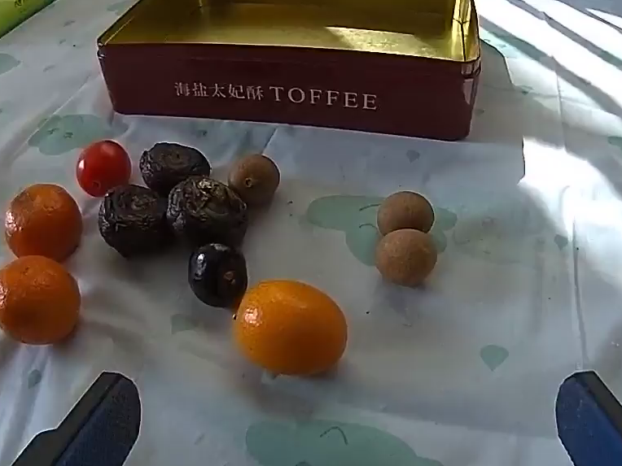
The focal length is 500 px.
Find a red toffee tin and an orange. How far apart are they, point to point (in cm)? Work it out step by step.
Red toffee tin: at (286, 97), depth ≈ 27.8 cm
Orange: at (289, 327), depth ≈ 16.9 cm
Offset across the image ≈ 11.0 cm
Depth offset = 27.8 − 16.9 = 10.9 cm
Total distance = √(offset across the image² + depth offset²) = √(11.0² + 10.9²) = 15.5 cm
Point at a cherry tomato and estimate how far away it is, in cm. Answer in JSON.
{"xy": [104, 167], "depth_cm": 23.4}
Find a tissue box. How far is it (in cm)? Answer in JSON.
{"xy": [1, 1], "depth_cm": 38.3}
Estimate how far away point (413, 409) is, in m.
0.177
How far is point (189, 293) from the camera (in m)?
0.209
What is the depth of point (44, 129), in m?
0.292
